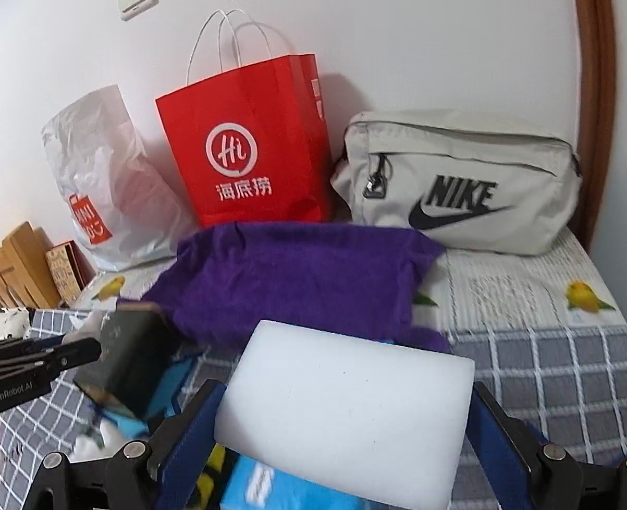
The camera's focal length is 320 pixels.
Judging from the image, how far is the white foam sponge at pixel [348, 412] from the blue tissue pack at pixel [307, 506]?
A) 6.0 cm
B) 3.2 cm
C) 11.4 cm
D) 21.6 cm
C
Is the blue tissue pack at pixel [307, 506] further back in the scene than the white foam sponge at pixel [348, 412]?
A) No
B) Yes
B
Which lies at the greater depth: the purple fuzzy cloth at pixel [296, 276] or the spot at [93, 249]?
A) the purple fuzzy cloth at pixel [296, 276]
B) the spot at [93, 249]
B
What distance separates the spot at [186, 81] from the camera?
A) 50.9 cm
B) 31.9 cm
A
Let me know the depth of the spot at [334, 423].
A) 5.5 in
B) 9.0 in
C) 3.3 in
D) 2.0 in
C
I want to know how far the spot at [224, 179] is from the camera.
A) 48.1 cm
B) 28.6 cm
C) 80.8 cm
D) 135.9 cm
A
